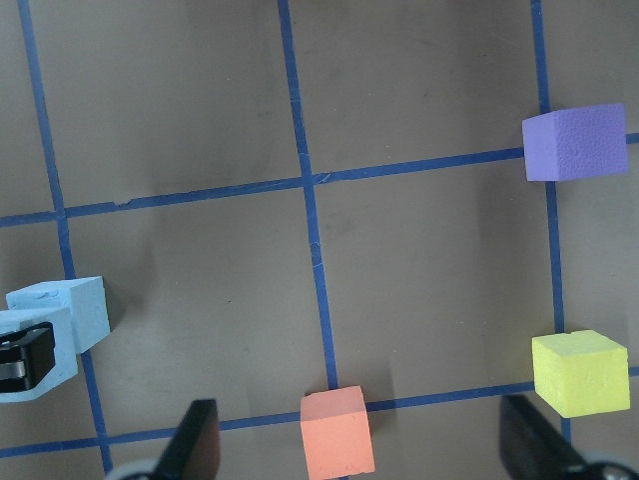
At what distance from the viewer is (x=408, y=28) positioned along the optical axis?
0.436m

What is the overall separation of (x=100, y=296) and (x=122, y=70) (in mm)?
217

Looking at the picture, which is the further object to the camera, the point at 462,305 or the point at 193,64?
the point at 462,305

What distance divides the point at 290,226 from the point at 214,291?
10.0cm

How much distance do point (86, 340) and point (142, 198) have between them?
140 mm

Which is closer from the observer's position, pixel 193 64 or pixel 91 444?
pixel 193 64

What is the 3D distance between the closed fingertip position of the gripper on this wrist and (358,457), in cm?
29.7

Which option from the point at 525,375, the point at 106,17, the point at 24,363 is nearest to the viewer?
the point at 24,363

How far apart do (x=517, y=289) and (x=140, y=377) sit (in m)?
0.392

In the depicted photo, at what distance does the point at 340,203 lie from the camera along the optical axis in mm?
455

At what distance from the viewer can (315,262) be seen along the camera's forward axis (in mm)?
461

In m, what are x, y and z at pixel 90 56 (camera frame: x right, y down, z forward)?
(-0.218, -0.173, 0.437)

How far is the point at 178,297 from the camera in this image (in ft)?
1.521

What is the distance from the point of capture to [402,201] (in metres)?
0.455

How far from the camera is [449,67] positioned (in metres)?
0.441

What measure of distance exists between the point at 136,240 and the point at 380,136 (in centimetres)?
26.0

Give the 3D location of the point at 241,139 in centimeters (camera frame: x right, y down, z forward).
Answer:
(-7.7, -9.7, 44.6)

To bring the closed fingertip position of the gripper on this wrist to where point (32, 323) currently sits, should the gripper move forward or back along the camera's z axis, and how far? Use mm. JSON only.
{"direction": "forward", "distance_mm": 193}

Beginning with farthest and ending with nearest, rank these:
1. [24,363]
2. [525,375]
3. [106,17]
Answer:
[525,375] → [106,17] → [24,363]

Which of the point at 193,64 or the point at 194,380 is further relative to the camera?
the point at 194,380

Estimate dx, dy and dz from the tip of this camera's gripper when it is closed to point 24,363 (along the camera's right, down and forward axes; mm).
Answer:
(-217, 28, 160)

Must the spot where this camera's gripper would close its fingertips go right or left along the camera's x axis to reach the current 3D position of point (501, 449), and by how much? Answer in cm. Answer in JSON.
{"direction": "right", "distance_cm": 4.5}

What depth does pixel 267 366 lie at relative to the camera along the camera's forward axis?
473mm

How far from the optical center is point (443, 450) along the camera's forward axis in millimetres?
485

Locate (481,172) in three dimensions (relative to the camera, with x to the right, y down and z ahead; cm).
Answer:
(15.6, -6.6, 45.2)

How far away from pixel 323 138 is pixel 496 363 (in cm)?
28.7

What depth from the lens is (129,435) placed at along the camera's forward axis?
0.479 m
